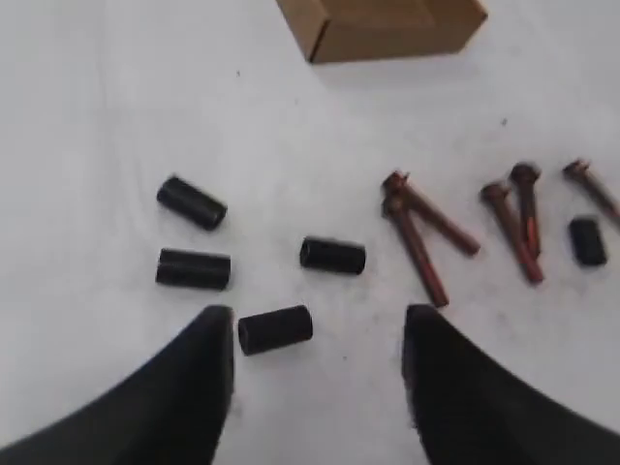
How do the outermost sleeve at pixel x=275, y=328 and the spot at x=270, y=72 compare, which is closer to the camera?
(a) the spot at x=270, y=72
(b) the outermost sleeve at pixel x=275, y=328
(b)
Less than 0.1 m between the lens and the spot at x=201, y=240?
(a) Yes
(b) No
(b)
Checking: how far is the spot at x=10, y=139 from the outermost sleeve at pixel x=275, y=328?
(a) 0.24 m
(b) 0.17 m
(b)
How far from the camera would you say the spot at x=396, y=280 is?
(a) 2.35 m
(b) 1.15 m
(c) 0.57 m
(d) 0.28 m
(d)
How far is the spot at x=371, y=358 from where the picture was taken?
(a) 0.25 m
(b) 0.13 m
(a)
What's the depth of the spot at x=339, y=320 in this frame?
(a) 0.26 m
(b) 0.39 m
(a)
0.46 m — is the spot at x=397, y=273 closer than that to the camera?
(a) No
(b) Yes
(b)
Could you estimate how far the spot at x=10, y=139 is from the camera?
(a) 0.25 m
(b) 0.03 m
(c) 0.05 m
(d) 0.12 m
(a)
